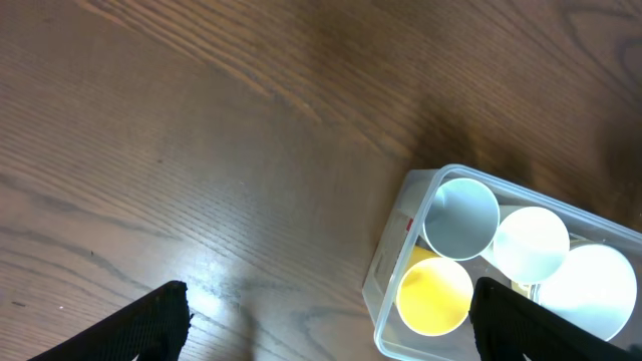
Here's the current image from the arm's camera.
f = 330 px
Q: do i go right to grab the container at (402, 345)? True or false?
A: true
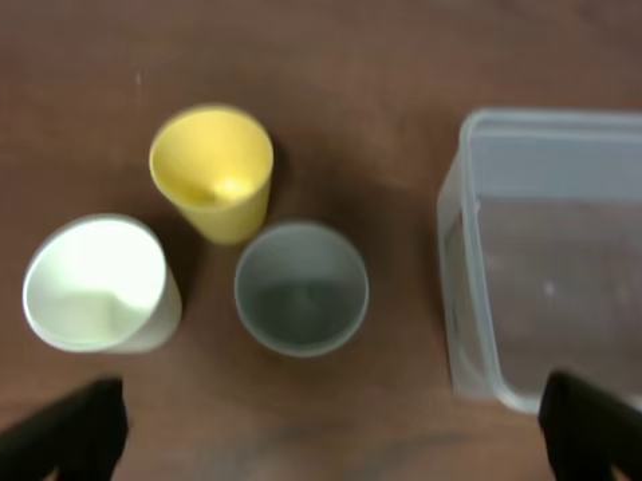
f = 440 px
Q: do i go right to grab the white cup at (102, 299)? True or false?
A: false
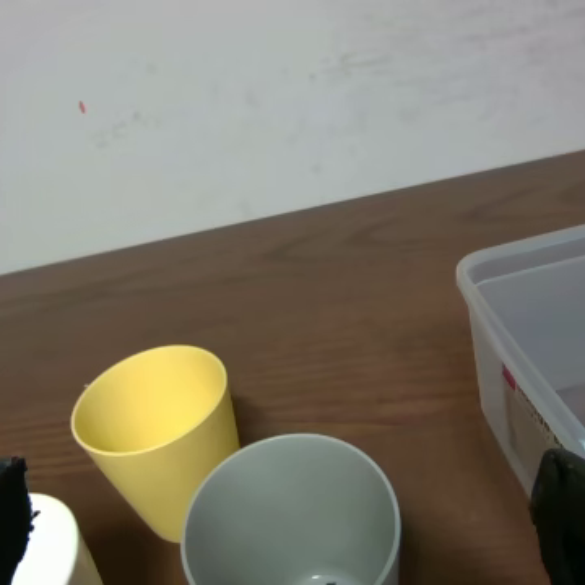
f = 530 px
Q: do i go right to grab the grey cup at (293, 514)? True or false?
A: true
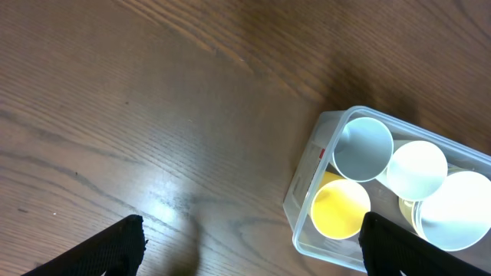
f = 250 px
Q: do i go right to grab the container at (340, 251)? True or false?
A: true
